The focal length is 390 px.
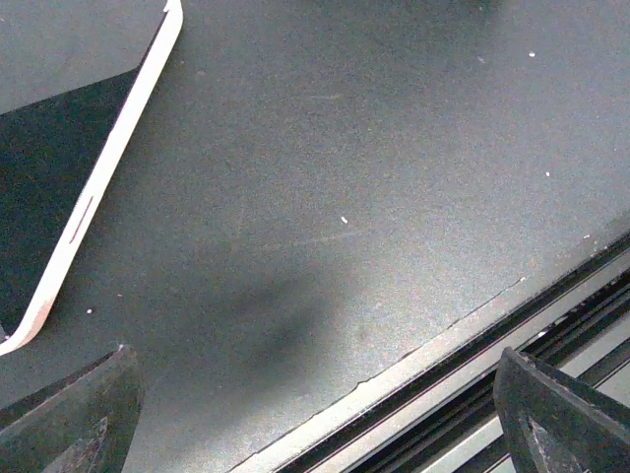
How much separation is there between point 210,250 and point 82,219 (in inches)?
1.79

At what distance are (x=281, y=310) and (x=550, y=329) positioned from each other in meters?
0.131

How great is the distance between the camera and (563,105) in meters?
0.194

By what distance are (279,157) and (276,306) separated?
0.200 ft

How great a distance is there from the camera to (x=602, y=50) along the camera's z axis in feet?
0.662

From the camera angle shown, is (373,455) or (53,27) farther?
(373,455)

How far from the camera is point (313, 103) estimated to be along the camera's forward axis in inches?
6.51

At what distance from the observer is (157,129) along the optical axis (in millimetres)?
151

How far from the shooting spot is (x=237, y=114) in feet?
0.519

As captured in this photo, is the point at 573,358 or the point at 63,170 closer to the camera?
the point at 63,170

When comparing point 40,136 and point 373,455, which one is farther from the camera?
point 373,455

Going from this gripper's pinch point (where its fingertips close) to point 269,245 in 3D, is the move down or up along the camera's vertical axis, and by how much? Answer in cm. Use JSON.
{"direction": "up", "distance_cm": 3.1}

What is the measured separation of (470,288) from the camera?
0.174 m

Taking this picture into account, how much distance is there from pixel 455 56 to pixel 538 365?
0.152 metres

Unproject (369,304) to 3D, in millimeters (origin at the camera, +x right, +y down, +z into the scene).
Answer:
(23, 28, 163)

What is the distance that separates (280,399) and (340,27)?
16.0 centimetres

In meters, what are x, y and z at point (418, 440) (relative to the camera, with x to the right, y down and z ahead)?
(0.044, 0.086, 0.164)

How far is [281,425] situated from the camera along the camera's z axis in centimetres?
15.2

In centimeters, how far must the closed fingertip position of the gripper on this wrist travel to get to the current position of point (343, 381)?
6.8

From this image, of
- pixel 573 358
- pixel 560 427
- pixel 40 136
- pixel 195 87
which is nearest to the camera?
pixel 560 427

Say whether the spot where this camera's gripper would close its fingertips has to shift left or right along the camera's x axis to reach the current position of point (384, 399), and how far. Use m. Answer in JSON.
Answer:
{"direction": "right", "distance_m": 0.028}

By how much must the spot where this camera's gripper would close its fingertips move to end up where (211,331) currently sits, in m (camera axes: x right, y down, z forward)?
(-0.041, 0.002, 0.053)

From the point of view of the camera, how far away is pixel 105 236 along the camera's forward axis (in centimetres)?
14.4

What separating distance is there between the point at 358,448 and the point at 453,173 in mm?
126

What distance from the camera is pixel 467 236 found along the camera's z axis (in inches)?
6.92

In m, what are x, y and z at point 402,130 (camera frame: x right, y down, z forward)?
(0.039, -0.049, 0.173)

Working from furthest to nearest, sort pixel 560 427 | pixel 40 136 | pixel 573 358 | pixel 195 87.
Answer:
pixel 573 358, pixel 195 87, pixel 40 136, pixel 560 427
